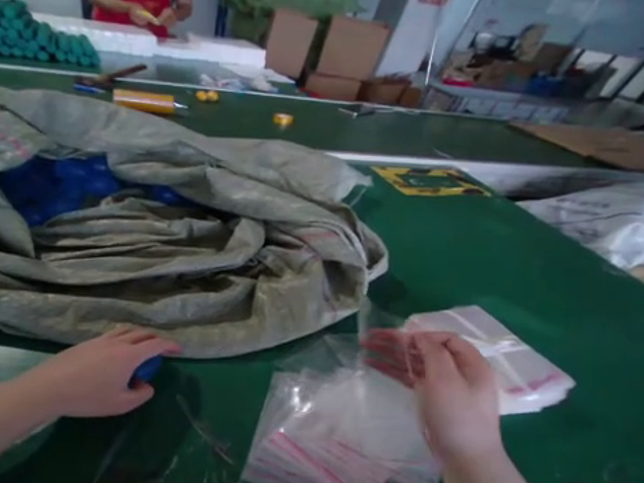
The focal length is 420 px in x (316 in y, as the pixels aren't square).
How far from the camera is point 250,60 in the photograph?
7.008 feet

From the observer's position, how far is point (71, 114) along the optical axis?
0.67 m

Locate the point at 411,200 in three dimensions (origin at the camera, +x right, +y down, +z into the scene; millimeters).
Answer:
(184, -112, 1033)

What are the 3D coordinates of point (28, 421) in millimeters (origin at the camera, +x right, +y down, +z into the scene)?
(-210, 170, 249)

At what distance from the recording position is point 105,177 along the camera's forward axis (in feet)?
2.30

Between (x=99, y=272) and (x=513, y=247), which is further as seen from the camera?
(x=513, y=247)

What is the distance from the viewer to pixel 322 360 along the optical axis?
48.0cm

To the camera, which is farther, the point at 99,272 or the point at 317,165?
the point at 317,165

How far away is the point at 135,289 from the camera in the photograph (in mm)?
494

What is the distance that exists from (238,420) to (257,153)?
0.69 metres

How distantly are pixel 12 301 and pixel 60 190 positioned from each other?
1.120 ft

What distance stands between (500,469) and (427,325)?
0.858 ft

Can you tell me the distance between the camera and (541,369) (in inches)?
19.80

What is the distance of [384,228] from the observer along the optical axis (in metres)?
0.86

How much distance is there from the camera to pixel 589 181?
161.6 cm

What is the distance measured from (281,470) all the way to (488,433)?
0.588ft

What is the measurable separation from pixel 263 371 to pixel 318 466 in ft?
0.44

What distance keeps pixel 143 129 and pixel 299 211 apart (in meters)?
0.36

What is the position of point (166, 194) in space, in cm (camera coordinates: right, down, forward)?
(-26.8, -10.6, 71.1)

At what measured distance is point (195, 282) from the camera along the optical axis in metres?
0.54
